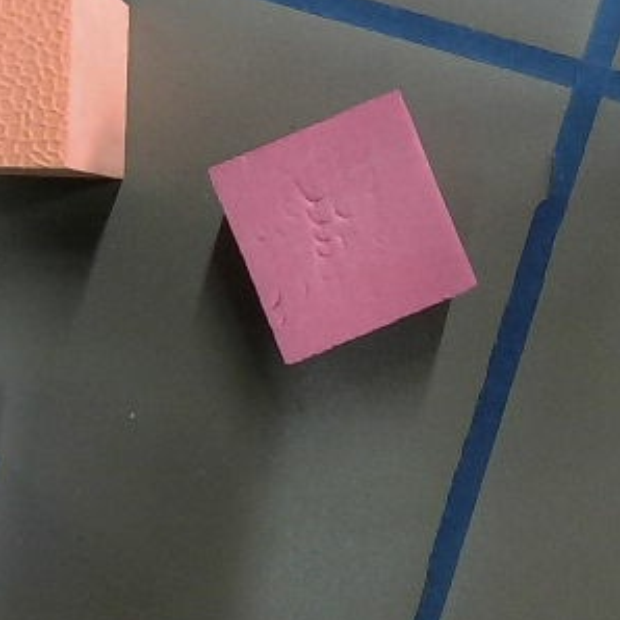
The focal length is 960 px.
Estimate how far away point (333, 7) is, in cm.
33.0
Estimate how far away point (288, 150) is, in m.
0.276
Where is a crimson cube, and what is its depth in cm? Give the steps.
Location: (340, 227)
Edge pixels: (302, 129), (383, 327)
Size in pixels = sqrt((383 - 302)^2 + (327 - 129)^2) = 214 px
Real size: about 6.2 cm
Depth = focal length * real size / size in pixels = 960 * 6.2 / 214 = 27.8 cm
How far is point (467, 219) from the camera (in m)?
0.331
